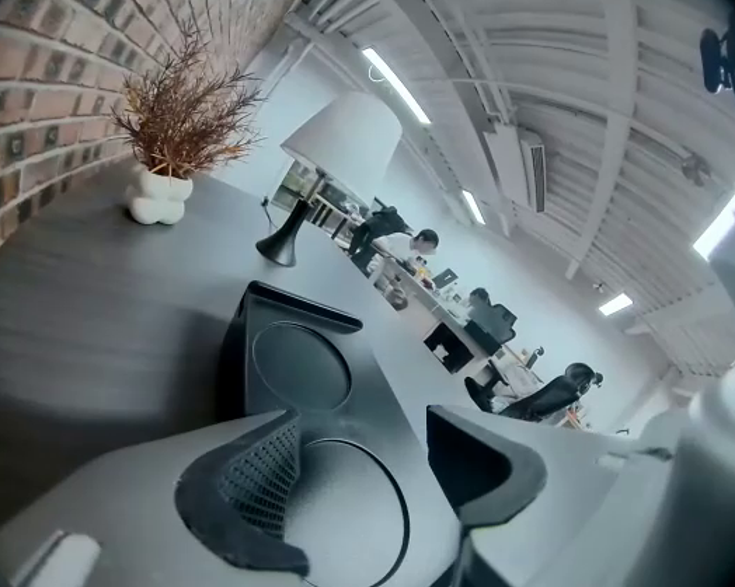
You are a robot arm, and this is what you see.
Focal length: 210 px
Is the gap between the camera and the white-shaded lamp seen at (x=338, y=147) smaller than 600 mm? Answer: yes
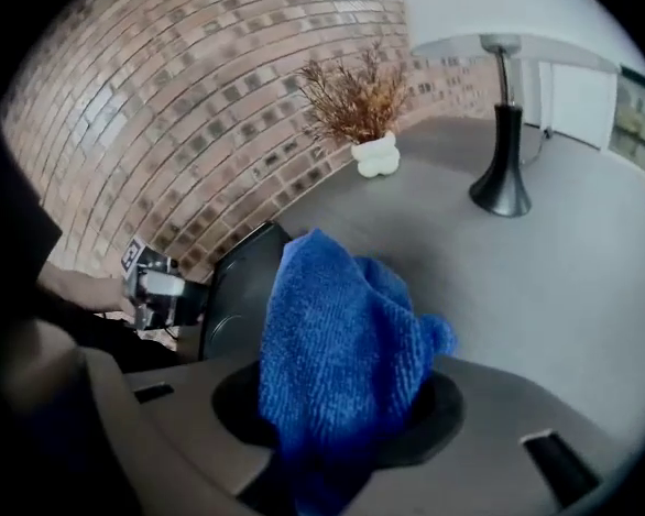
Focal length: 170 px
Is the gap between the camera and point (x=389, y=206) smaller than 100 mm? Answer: no
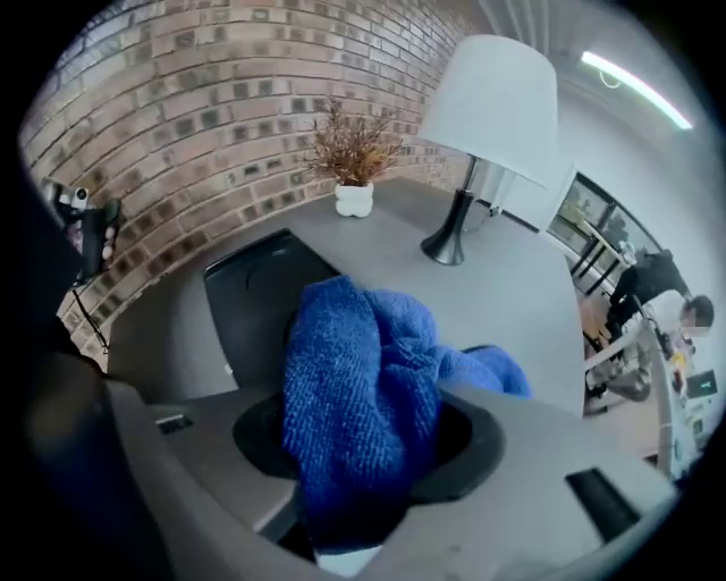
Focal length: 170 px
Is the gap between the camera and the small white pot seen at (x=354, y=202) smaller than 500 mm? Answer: yes
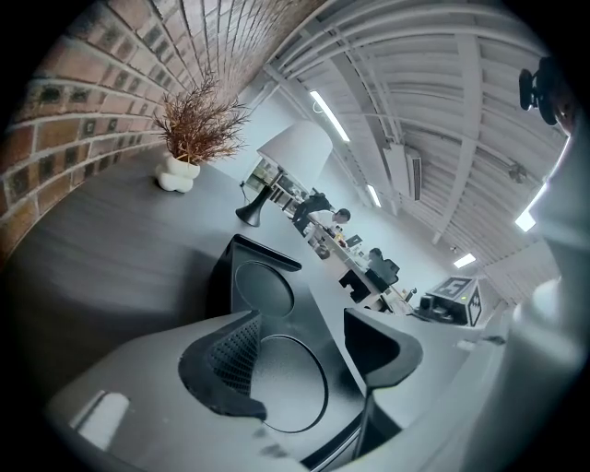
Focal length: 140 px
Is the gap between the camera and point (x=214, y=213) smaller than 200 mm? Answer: no
